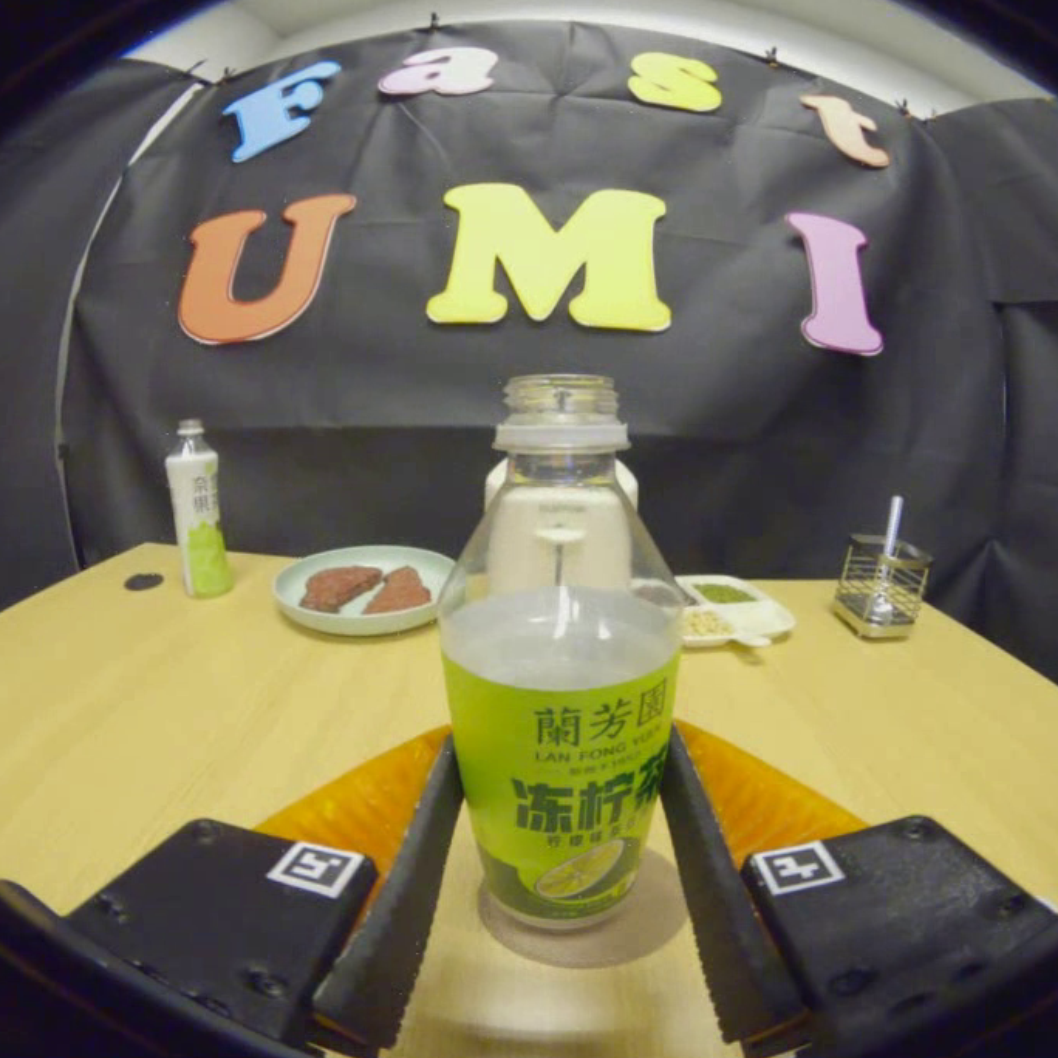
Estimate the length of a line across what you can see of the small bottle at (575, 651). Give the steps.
Real span ~ 5.4 cm
Edge pixels: (444, 651), (679, 651)
Apparent span = 679 - 444 = 235 px
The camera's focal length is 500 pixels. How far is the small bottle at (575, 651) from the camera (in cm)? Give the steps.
Distance = focal length * real span / apparent span = 500 * 5.4 / 235 = 11.5 cm
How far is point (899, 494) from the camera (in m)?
0.698
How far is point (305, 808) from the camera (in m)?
0.088
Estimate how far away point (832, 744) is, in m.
0.274
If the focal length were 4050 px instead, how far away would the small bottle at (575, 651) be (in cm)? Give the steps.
Distance = focal length * real span / apparent span = 4050 * 5.4 / 235 = 93.1 cm
